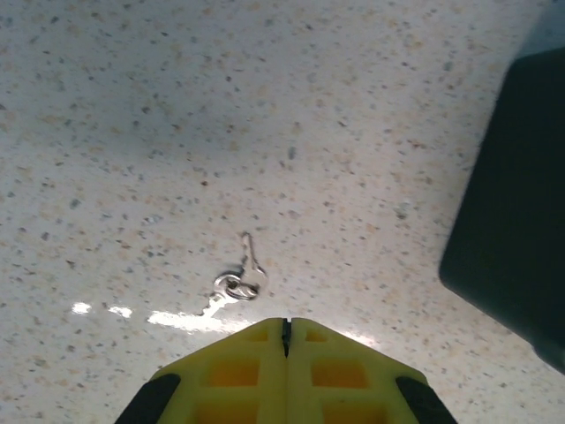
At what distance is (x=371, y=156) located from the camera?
163 mm

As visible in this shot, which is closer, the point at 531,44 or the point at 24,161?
the point at 24,161

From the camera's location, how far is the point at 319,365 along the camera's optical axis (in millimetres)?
69

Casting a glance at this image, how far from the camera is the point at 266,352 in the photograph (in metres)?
0.071

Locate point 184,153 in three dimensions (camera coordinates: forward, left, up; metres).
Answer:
(0.147, 0.042, 0.025)

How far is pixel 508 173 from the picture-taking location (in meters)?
0.153

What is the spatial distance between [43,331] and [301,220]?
12.7cm

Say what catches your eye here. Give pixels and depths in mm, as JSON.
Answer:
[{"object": "key", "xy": [238, 282], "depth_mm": 164}]

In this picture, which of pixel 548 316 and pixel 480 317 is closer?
pixel 548 316

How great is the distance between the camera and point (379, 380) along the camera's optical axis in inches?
2.41

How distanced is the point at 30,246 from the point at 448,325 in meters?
0.212

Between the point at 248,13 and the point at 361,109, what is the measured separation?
0.063 metres

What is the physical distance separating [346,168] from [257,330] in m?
0.101

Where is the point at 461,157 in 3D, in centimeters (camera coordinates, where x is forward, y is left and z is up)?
(17.2, -9.0, 2.7)

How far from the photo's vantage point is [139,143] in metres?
0.143

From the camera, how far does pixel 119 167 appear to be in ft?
0.471

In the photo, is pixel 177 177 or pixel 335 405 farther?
pixel 177 177

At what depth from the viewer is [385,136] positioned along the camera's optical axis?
163 mm
